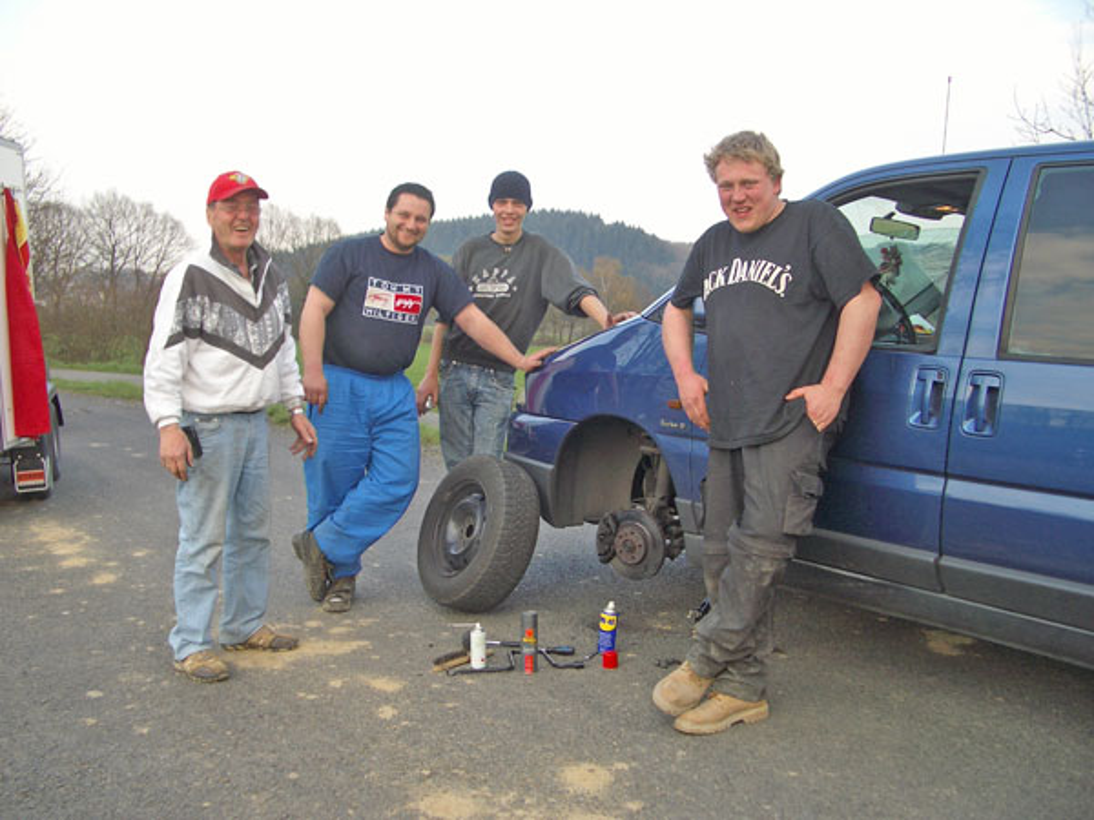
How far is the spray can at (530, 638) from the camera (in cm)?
385.0
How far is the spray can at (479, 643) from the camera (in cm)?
379.1
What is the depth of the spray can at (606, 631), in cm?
387.1
